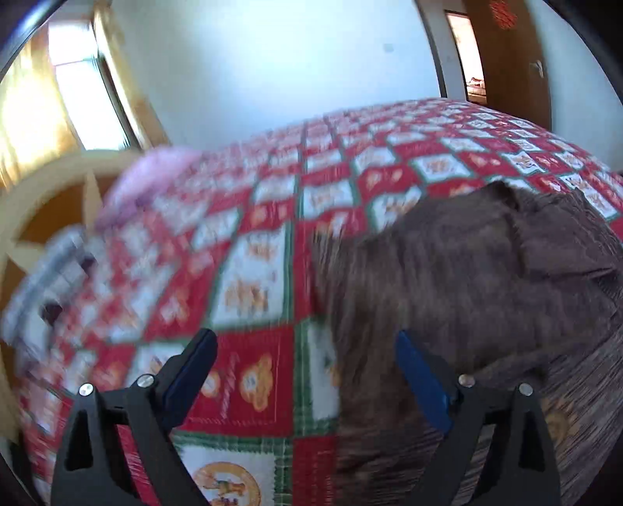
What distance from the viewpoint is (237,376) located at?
0.536 feet

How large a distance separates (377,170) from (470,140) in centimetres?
25.3

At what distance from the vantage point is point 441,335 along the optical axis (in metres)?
0.126

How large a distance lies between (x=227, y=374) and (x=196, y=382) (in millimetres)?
96

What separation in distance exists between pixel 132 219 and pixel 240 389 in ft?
3.185

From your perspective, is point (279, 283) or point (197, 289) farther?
point (197, 289)

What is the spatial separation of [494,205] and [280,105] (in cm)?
202.4

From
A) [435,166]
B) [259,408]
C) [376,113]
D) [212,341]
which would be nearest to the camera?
[212,341]

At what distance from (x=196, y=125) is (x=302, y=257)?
2198 millimetres

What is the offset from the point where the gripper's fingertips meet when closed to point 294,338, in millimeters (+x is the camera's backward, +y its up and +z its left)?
(-48, -23, 8)

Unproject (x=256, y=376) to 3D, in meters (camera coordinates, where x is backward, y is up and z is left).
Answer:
(-0.161, -0.083, 0.036)

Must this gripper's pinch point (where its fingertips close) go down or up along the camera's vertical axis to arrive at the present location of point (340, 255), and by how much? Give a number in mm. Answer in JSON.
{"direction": "up", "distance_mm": 42}

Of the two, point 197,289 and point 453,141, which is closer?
point 197,289

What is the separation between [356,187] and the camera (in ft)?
1.113

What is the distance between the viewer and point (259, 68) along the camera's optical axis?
1465mm

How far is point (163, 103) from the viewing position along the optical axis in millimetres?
1540

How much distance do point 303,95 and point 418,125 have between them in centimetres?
156.6

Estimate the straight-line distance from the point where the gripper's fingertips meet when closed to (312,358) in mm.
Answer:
45

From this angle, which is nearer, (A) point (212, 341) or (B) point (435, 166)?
(A) point (212, 341)

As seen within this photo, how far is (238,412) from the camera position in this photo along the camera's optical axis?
13.9 cm

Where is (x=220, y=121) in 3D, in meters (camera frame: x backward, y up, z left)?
(-1.745, 1.285, 0.757)

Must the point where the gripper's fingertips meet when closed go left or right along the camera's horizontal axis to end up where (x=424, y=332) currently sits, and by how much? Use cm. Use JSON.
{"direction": "right", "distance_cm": 7.5}

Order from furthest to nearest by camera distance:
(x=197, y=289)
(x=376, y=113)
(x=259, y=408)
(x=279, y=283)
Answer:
(x=376, y=113), (x=197, y=289), (x=279, y=283), (x=259, y=408)

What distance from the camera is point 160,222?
0.564m

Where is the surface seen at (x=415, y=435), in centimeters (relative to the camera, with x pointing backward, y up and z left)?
(-9.4, -9.2, -6.0)

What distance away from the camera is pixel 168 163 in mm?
957

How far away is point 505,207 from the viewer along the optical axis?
182 mm
